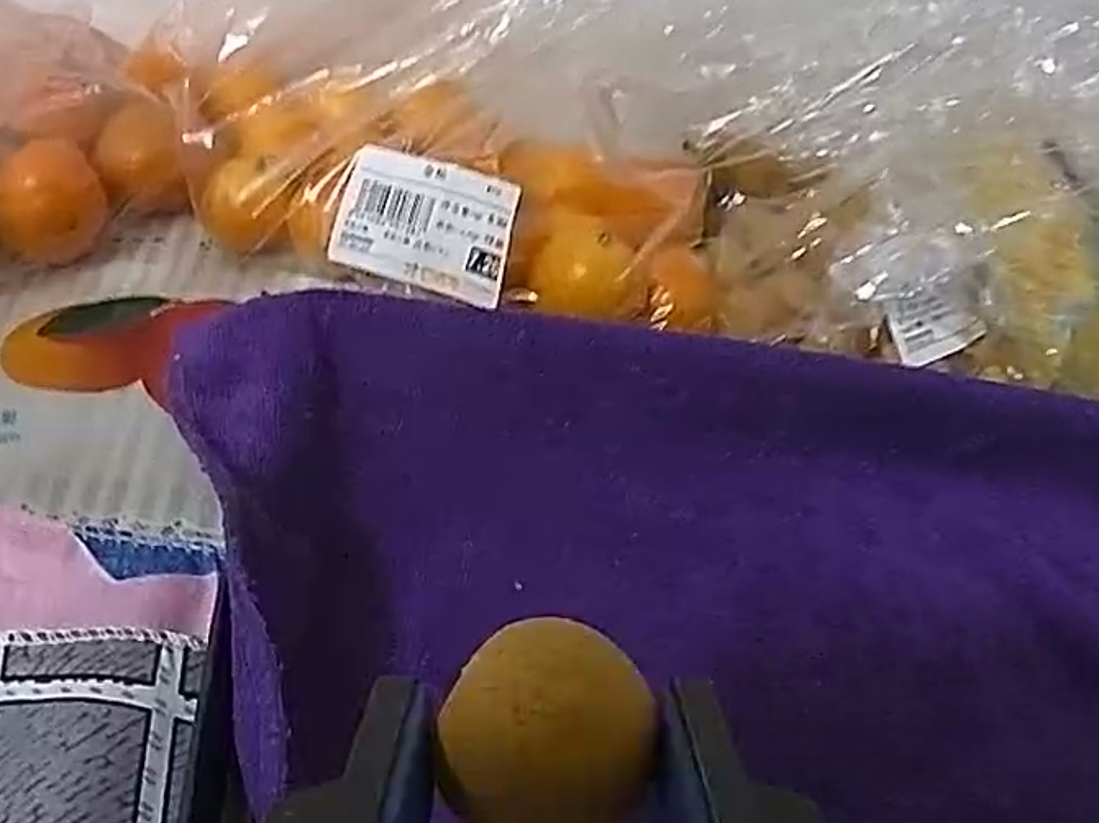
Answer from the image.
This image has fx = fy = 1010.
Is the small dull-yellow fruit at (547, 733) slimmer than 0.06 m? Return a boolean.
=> true
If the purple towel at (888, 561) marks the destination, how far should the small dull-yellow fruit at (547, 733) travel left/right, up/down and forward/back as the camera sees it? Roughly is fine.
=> 0.09 m right, 0.00 m up, 0.15 m forward
